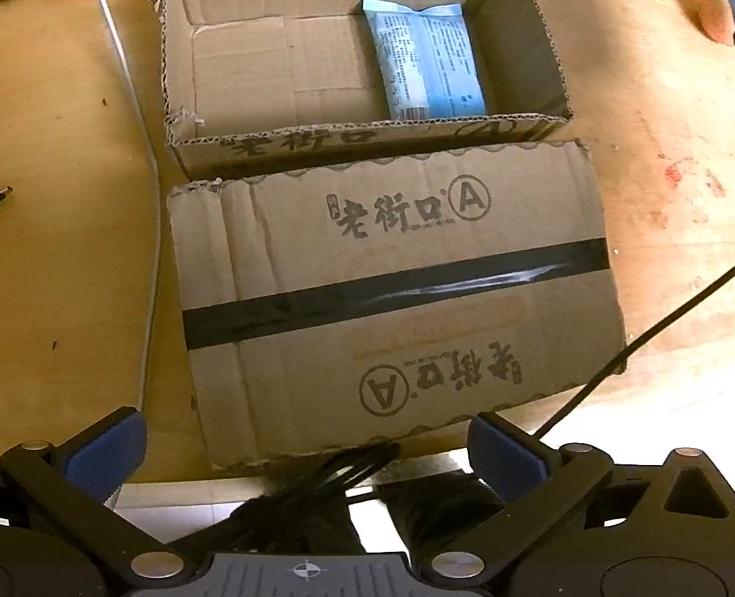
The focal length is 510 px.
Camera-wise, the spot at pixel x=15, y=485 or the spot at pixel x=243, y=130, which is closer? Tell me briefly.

The spot at pixel x=15, y=485.

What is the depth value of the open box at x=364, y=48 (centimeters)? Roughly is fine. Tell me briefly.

Maybe 33 cm.

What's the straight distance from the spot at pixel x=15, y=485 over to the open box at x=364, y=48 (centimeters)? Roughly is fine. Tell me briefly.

About 34 cm.

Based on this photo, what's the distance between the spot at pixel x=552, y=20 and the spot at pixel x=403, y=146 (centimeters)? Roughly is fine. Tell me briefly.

I'd say 23 cm.

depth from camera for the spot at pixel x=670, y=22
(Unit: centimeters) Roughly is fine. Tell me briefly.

The camera is 41 cm from the spot at pixel x=670, y=22.

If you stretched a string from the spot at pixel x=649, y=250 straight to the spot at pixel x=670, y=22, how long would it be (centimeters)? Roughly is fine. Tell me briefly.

Around 27 cm.

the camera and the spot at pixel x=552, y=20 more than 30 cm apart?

yep

